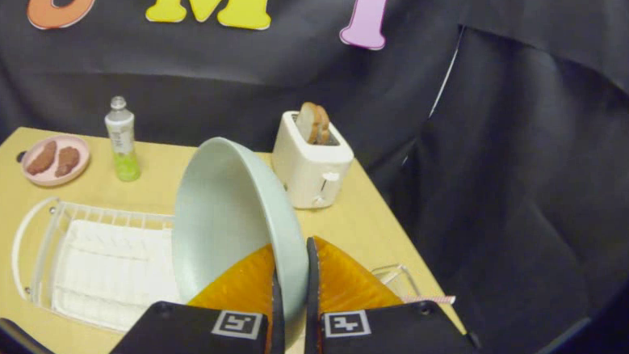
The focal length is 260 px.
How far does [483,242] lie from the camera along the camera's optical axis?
0.691m

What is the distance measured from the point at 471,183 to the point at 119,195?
100.5 cm

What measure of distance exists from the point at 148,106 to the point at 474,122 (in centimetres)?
104.7

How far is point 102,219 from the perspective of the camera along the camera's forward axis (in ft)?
1.243

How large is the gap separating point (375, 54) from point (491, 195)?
2.120 feet

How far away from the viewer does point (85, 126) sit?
1.898 ft

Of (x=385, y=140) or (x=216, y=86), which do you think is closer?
(x=216, y=86)

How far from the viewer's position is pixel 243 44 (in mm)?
602

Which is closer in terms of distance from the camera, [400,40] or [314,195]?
[314,195]

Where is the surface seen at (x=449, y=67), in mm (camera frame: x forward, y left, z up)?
(835, -543, 466)

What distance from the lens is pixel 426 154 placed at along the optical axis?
973 mm

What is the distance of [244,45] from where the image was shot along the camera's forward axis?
23.83 inches

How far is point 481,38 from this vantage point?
645 millimetres

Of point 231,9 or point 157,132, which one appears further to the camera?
point 157,132

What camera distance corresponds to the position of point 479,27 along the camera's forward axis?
0.634 m

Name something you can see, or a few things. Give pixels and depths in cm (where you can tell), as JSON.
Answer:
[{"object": "plate", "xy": [227, 214]}, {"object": "dish rack", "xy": [97, 254], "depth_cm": 31.5}]

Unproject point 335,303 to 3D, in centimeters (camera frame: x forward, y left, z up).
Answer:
(8.8, -0.9, -5.6)

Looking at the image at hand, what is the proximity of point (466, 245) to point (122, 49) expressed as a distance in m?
1.275
